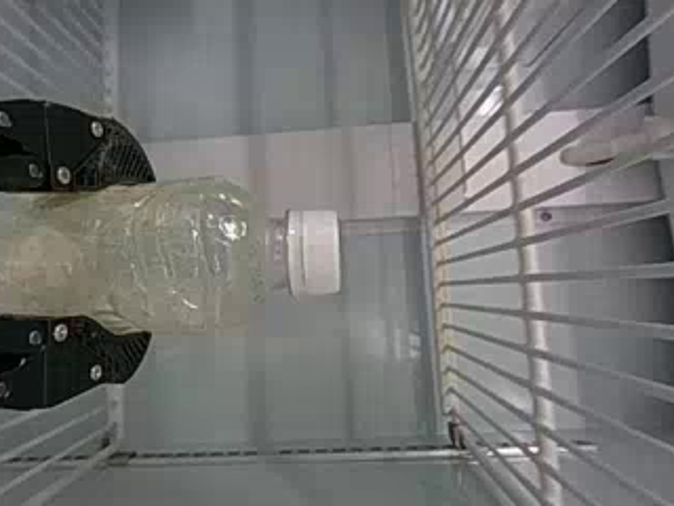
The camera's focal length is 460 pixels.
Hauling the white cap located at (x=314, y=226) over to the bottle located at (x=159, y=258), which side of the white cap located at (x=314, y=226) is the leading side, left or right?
left

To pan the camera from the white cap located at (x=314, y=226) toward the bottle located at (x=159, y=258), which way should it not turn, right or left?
right

